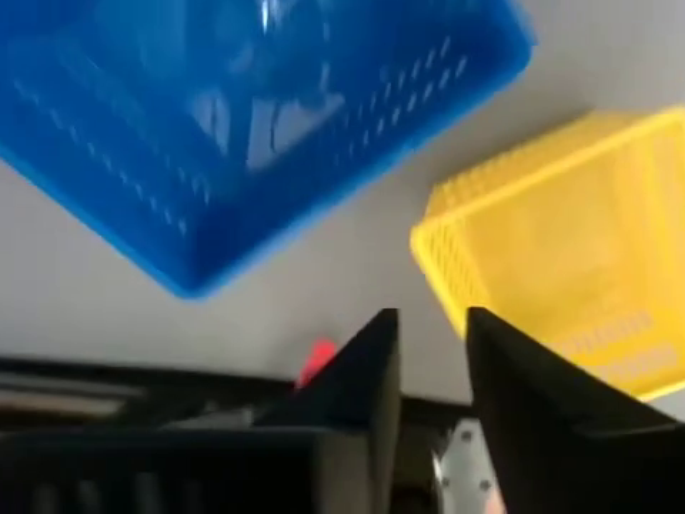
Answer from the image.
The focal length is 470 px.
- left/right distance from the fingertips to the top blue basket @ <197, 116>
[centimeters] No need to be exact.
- About 10 centimeters left.
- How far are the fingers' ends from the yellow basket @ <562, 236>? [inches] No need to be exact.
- About 7 inches straight-line.
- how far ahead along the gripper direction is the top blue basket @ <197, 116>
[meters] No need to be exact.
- Something like 0.12 meters.
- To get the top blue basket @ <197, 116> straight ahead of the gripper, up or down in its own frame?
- Move up.
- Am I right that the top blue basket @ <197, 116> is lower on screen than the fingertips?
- No.
